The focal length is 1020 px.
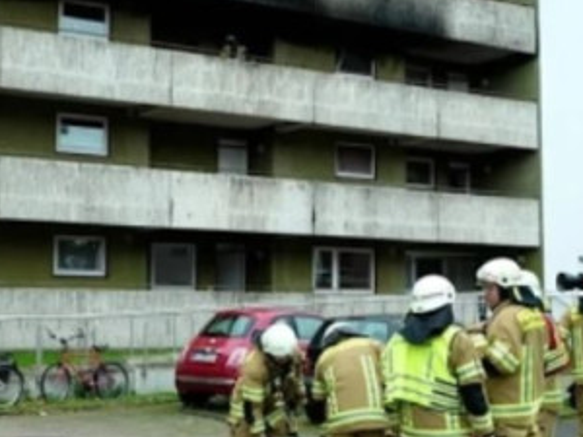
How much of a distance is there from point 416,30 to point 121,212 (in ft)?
37.4

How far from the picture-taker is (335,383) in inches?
298

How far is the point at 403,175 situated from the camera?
31.6 metres

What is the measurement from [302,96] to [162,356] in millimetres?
11244

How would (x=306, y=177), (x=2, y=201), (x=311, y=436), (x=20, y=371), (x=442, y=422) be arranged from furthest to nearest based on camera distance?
(x=306, y=177)
(x=2, y=201)
(x=20, y=371)
(x=311, y=436)
(x=442, y=422)

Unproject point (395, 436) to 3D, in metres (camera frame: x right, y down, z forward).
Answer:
(0.79, 1.65, 7.77)

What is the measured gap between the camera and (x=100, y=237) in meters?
25.5

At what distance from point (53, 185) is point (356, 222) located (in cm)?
886

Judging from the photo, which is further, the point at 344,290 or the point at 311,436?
the point at 344,290

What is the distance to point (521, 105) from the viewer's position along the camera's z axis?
107 ft

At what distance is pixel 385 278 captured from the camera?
3040 centimetres

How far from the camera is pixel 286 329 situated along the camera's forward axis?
814cm

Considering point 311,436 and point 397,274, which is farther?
point 397,274

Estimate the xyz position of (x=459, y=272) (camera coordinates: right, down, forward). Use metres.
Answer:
(5.29, 1.74, 32.80)

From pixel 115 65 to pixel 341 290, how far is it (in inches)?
373

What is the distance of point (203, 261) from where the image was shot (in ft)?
90.4

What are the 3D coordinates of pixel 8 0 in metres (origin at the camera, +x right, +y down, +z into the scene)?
(-6.88, -5.31, 24.51)

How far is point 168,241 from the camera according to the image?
2695 cm

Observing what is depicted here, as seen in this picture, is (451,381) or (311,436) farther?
(311,436)

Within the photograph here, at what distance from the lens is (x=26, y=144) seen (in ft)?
80.3

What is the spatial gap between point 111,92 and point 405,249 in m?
11.1

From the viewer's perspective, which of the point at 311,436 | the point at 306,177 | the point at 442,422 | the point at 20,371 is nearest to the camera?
the point at 442,422

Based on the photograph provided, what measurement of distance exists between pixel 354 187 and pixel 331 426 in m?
21.0
